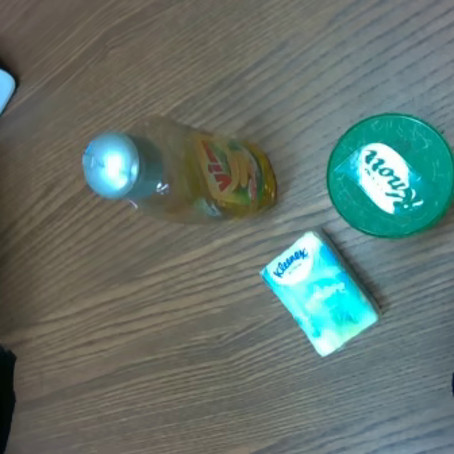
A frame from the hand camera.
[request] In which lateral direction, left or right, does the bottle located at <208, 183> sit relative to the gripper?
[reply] Left
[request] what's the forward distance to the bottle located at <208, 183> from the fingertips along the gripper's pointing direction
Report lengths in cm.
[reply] 16 centimeters
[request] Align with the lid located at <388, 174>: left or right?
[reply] Right
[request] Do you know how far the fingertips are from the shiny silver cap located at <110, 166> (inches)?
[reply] 5 inches
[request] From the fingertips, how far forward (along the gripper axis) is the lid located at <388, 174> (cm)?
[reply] 14 centimeters
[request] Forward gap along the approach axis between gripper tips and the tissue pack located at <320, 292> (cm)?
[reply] 17 centimeters
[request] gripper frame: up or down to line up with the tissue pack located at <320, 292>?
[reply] Down
